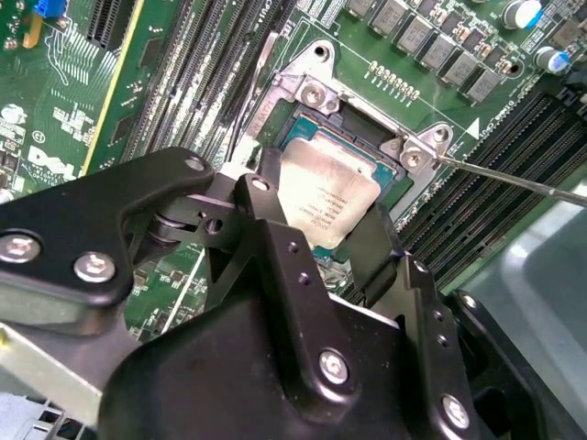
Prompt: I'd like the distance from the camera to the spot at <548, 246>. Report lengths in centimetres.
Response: 15.6 cm from the camera.

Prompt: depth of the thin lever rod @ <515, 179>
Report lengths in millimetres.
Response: Roughly 108 mm from the viewpoint.

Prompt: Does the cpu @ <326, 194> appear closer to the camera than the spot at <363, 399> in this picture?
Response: Nope

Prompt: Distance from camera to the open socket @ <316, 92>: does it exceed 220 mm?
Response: Nope

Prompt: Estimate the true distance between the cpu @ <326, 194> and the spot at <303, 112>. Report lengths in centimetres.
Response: I'd say 3.5 cm.

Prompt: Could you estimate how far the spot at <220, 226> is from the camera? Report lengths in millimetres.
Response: I'd estimate 110 mm.

